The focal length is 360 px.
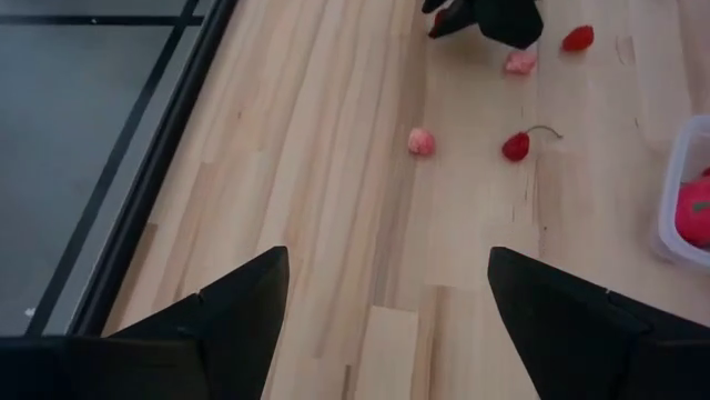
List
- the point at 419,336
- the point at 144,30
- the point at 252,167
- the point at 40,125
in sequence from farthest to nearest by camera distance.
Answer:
the point at 144,30 → the point at 40,125 → the point at 252,167 → the point at 419,336

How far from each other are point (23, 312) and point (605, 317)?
185.1 cm

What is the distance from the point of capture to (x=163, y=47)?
1.798m

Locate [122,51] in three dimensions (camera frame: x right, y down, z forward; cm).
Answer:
(-121.3, -78.2, 183.7)

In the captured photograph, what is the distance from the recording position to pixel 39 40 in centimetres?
198.4

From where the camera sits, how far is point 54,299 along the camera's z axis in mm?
1333

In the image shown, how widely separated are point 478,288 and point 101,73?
2.168 metres

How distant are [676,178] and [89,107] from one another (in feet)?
7.077

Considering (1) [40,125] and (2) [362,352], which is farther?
(1) [40,125]

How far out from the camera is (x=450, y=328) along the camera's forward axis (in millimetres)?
295

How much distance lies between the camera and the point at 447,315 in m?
0.300

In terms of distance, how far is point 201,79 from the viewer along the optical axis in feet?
1.479

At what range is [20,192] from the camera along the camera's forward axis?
157.1 cm

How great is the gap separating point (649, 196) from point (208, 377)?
0.377m

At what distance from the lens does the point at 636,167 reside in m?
0.322

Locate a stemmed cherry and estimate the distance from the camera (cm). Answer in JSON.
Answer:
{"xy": [516, 145], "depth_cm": 33.5}

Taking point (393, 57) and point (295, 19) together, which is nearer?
point (393, 57)

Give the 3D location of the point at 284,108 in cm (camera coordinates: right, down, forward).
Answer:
(-8.4, -10.9, 41.5)
